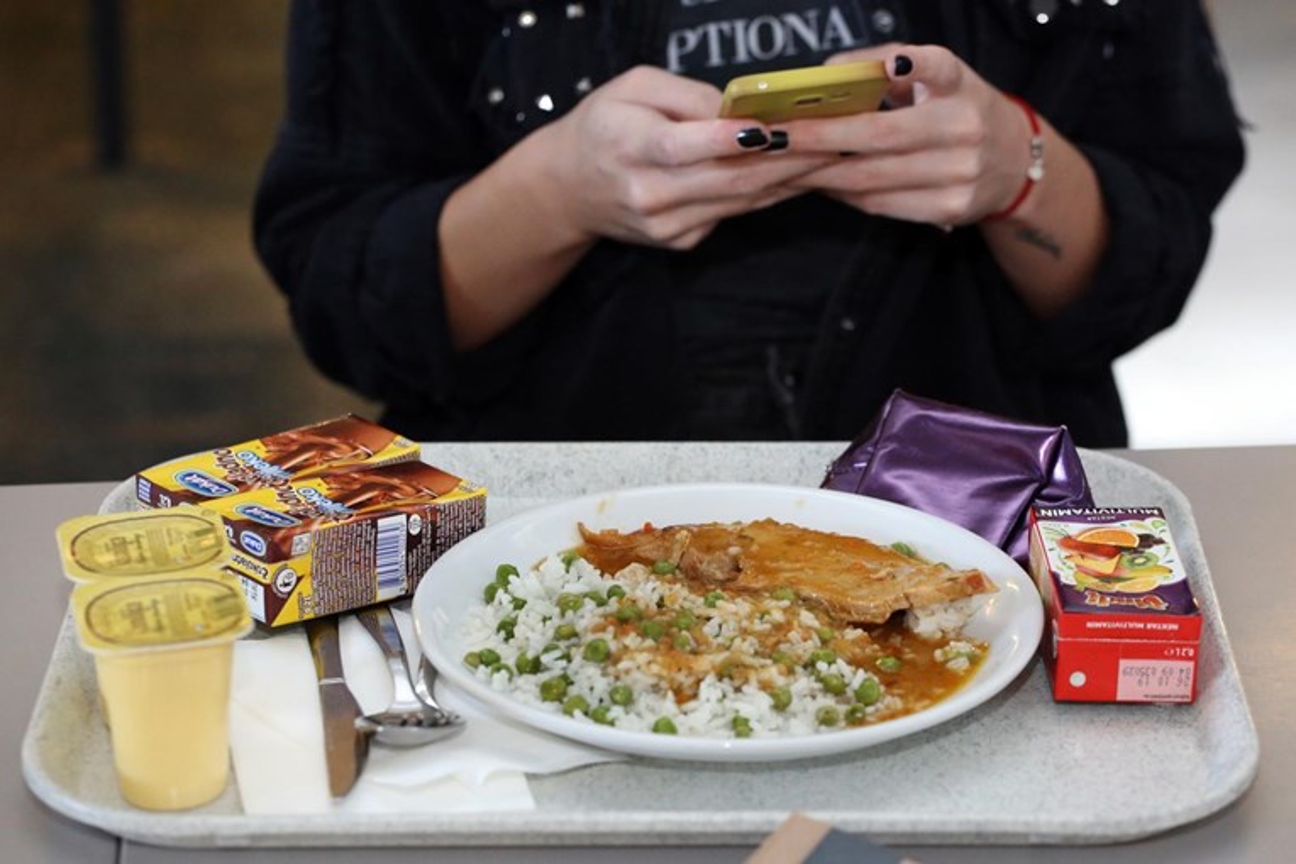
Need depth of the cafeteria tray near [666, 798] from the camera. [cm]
approx. 99.0 cm
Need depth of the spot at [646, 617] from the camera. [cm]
approx. 106.7 cm
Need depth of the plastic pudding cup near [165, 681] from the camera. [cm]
approx. 95.1 cm
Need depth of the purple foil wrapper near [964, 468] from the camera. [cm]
approx. 119.3 cm
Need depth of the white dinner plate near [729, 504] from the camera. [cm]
approx. 119.3 cm
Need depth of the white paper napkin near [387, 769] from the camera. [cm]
approx. 99.2 cm
